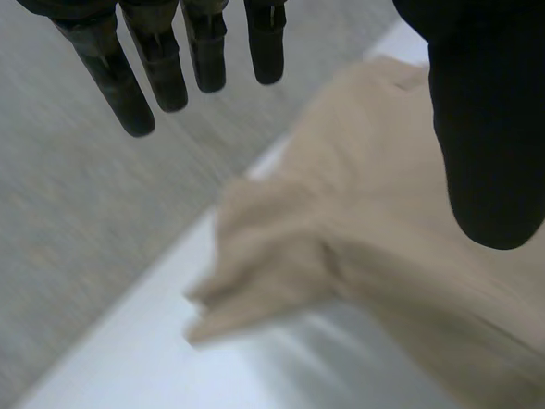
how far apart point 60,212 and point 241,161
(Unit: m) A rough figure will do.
0.33 m.
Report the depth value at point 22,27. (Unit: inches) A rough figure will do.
22 in.
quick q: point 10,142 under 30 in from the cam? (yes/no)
Yes.
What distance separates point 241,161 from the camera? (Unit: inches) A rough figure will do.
29 in.
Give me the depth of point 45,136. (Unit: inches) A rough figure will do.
23 in.
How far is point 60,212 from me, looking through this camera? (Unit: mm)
594 mm.
